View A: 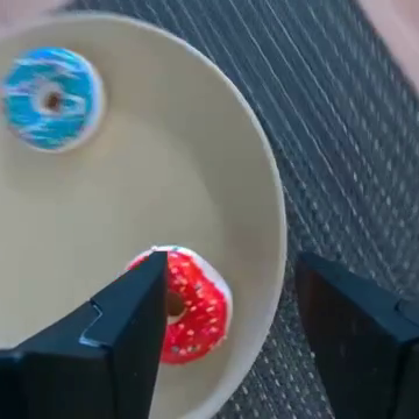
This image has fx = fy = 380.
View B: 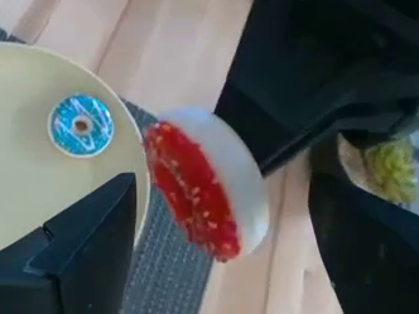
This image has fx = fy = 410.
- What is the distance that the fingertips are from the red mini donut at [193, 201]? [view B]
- 0.7 inches
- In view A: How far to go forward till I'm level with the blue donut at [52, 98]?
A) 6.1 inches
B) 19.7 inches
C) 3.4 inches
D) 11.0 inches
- C)
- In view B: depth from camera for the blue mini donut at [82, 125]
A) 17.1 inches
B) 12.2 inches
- B)
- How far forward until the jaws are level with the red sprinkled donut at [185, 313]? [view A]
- 1.2 inches
